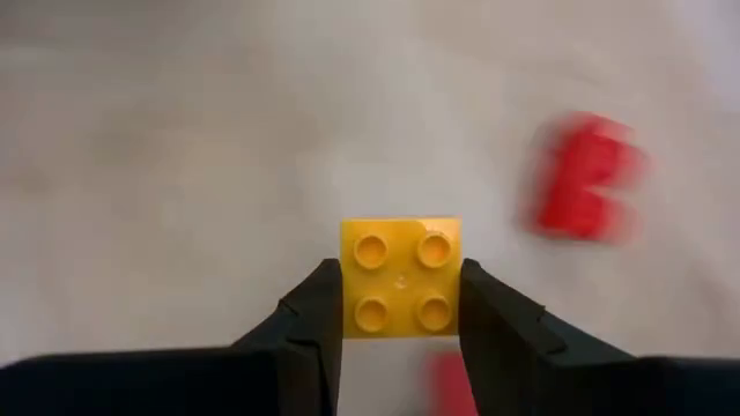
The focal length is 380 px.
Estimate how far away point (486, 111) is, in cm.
22.5
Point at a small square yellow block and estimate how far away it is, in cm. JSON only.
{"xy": [402, 277], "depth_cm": 9.6}
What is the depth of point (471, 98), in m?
0.23
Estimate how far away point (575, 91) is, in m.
0.22
